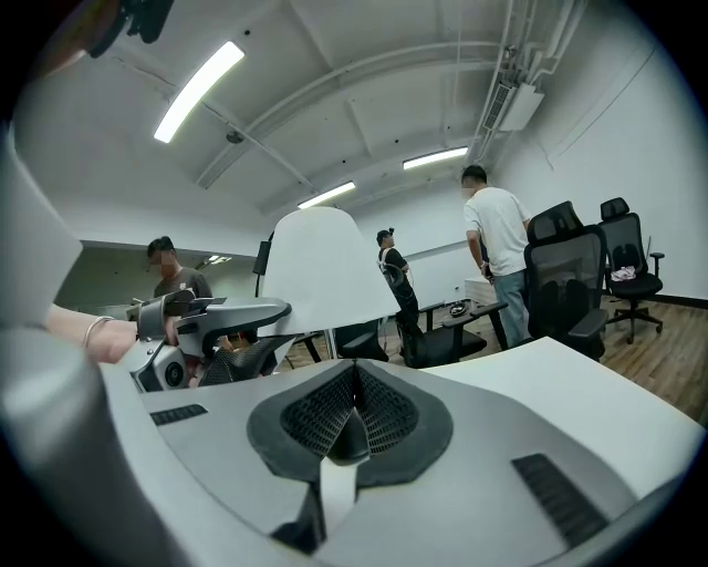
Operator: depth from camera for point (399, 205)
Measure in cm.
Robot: roughly 392.1 cm
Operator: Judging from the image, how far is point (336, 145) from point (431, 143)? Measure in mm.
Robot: roughly 1782 mm
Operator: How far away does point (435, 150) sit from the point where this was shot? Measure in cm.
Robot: roughly 257.5 cm
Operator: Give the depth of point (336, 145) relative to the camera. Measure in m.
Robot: roughly 2.571 m
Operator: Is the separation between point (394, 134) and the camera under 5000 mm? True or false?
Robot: true
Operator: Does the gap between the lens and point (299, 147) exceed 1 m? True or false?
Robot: true
